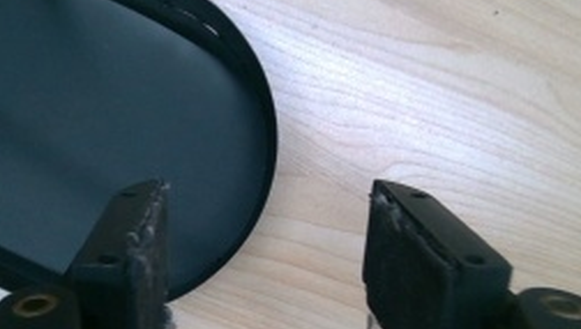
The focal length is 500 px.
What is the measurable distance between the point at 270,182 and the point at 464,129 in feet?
0.346

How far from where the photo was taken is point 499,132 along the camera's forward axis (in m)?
0.272

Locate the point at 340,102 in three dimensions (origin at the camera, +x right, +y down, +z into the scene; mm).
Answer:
(24, -31, 260)

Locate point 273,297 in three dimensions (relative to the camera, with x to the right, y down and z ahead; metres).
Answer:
(-0.009, 0.066, 0.243)

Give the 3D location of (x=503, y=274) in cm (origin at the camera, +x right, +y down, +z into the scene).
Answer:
(3.1, 1.6, 7.6)

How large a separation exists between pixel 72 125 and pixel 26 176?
0.109ft

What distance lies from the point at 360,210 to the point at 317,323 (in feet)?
0.197

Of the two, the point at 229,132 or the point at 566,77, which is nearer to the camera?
the point at 229,132

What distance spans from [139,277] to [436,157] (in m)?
0.213

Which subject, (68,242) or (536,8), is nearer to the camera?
(68,242)

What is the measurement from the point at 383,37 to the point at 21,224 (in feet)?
0.666

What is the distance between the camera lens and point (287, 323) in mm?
243

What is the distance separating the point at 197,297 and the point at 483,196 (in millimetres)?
153

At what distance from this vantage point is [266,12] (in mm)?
259

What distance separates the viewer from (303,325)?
244mm

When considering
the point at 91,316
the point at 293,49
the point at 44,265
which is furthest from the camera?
the point at 293,49

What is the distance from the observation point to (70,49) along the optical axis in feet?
0.785

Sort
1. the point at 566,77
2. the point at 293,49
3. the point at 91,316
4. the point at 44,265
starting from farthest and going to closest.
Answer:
the point at 566,77
the point at 293,49
the point at 44,265
the point at 91,316

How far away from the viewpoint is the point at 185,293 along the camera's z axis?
0.754 ft

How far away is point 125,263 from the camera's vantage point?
0.072 meters

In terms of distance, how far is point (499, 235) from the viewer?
0.871 feet

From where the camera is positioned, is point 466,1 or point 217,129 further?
point 466,1

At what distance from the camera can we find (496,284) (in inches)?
3.02
